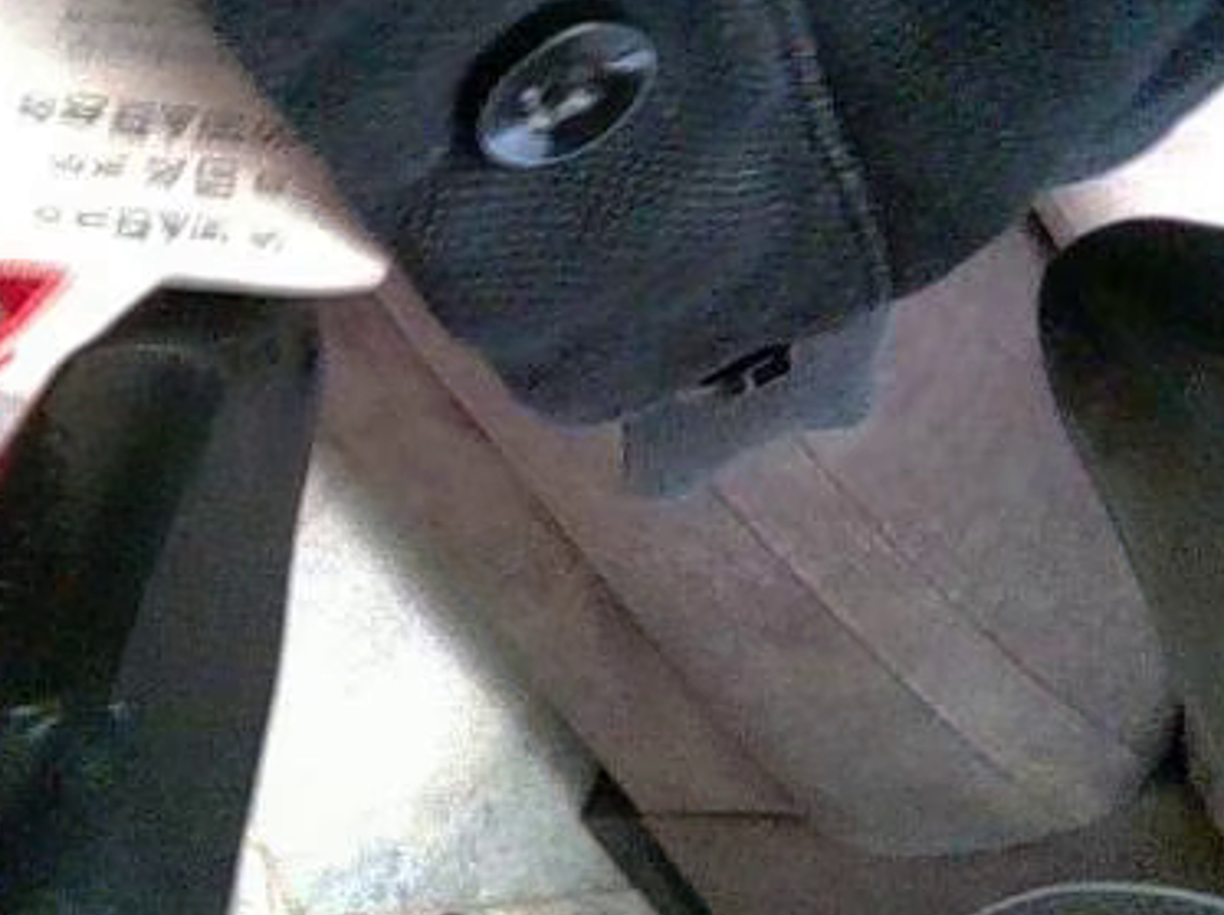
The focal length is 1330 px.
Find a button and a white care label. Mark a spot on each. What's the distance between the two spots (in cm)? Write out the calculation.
Button: at (566, 96), depth ≈ 7.8 cm
White care label: at (106, 149), depth ≈ 8.0 cm
Gap in the image plane ≈ 2.8 cm
Depth gap = 8.0 - 7.8 = 0.2 cm
Total distance = √(gap in the image plane² + depth gap²) = √(2.8² + 0.2²) = 2.8 cm
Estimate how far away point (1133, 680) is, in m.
0.574
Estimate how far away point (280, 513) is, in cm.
8.3
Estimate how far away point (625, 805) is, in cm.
85.6
